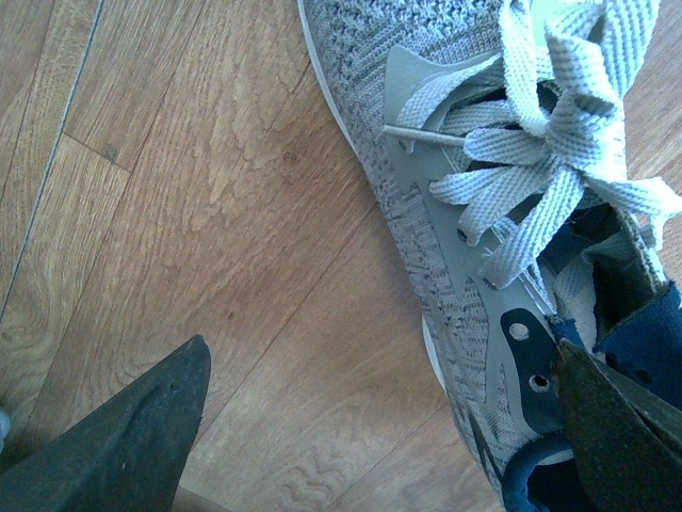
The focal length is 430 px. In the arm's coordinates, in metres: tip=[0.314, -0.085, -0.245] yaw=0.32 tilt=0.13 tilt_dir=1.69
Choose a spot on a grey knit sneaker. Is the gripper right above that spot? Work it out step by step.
Grey knit sneaker: pixel (448, 212)
Going straight down, the gripper lands at: (351, 218)
Offset right in the picture ~ 0.018 m
Offset up in the picture ~ 0.031 m
Picture right, in the arm's axes = (cos(yaw), sin(yaw)) = (cos(0.32), sin(0.32)) = (0.949, 0.315)
Picture up, in the arm's axes = (-sin(yaw), cos(yaw)) = (-0.315, 0.949)
Move = offset right * picture right + offset up * picture up = 0.018 * (0.949, 0.315) + 0.031 * (-0.315, 0.949) = (0.007, 0.035) m
New position = tip + move = (0.314, -0.085) + (0.007, 0.035) = (0.321, -0.050) m
Length of the move = sqrt(0.007**2 + 0.035**2) = 0.036 m
Lined up (within 0.02 m)? 0.036 >= 0.02, so no
